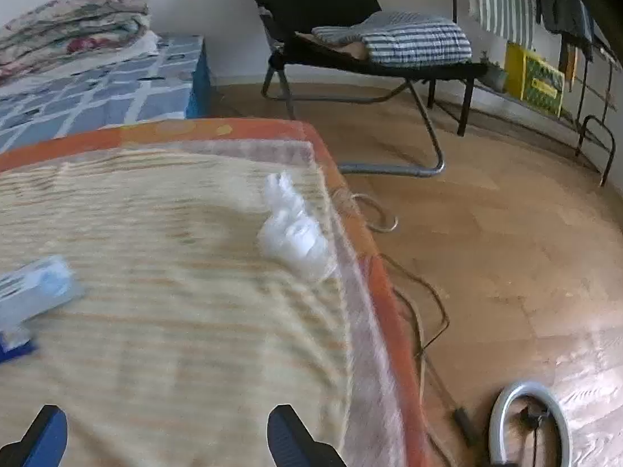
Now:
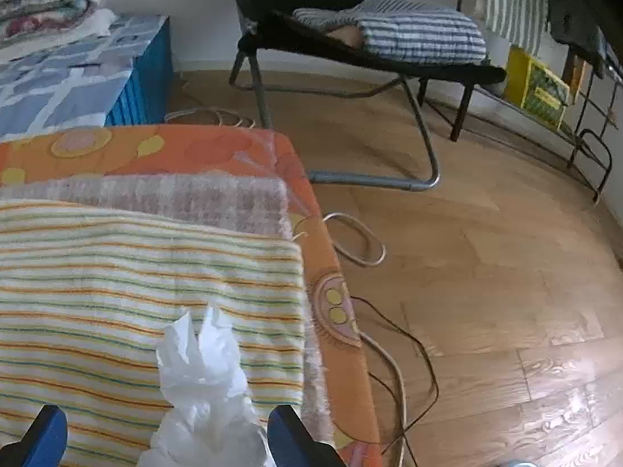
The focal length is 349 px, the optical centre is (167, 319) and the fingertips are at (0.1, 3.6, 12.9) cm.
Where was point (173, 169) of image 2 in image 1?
[246, 137]
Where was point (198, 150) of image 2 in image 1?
[255, 132]
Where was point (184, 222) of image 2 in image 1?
[256, 161]
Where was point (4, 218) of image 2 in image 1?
[143, 159]
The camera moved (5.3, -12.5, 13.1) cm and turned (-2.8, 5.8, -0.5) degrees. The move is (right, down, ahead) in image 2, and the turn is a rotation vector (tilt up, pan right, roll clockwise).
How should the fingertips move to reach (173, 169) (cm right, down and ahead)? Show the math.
In image 1: (246, 137)
Lens distortion: too large to triangulate
Depth by eye ≈ 26.4 cm
Right of the camera ≈ 0.5 cm
Down from the camera ≈ -12.2 cm
From the fingertips = (right, down, depth) − fingertips = (0.5, -12.2, 26.4) − (0.1, 3.6, 12.9) = (0.4, -15.8, 13.5) cm
Between the fingers? no
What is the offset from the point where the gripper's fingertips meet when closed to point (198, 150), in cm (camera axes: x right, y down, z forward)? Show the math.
In image 1: (255, 132)
Lens distortion: too large to triangulate
Depth by eye ≈ 27.9 cm
Right of the camera ≈ 2.7 cm
Down from the camera ≈ -14.8 cm
From the fingertips = (right, down, depth) − fingertips = (2.7, -14.8, 27.9) − (0.1, 3.6, 12.9) = (2.6, -18.4, 15.0) cm
Between the fingers? no
